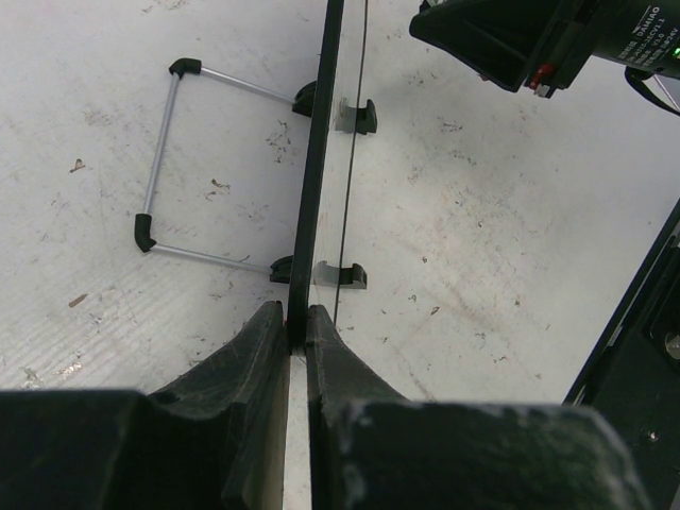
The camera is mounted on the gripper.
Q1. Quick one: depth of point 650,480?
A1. Looks like 46.4 centimetres.

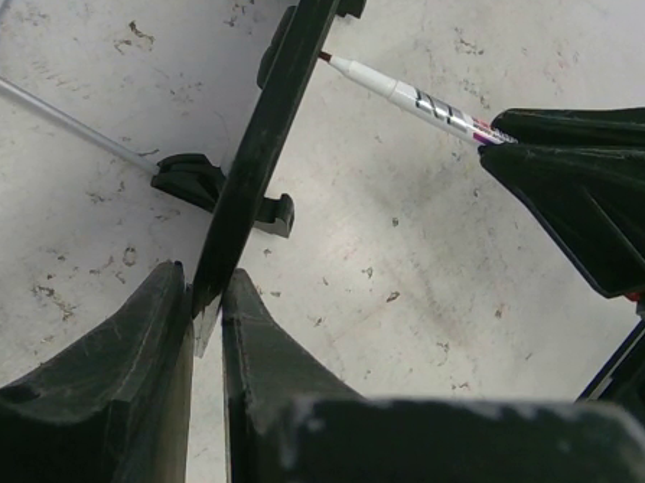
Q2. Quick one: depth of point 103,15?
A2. Looks like 27.4 centimetres.

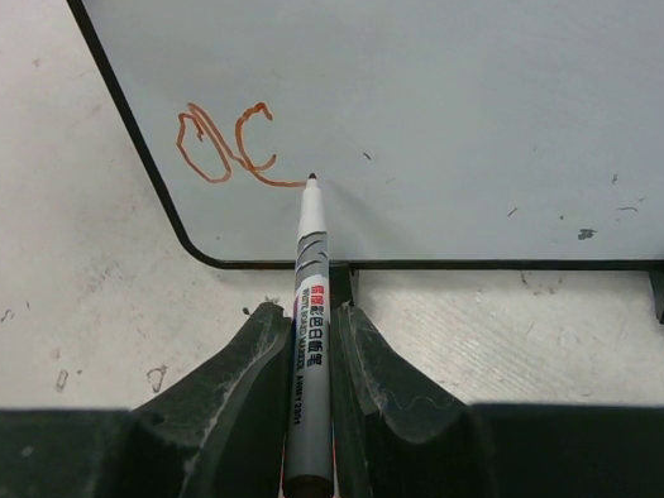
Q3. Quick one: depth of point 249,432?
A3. Looks like 6.4 centimetres.

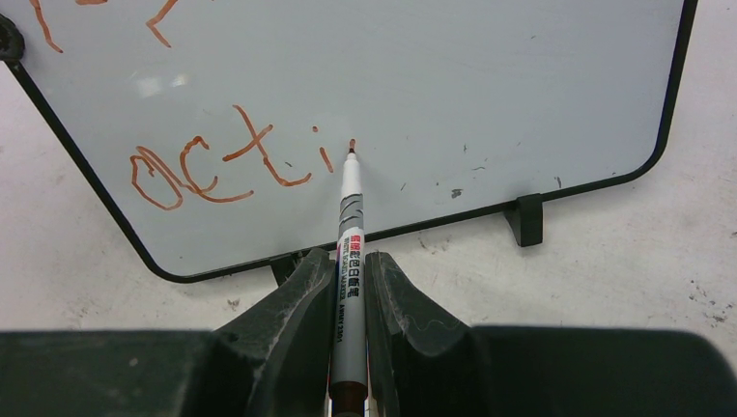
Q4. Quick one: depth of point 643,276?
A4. Looks like 23.9 centimetres.

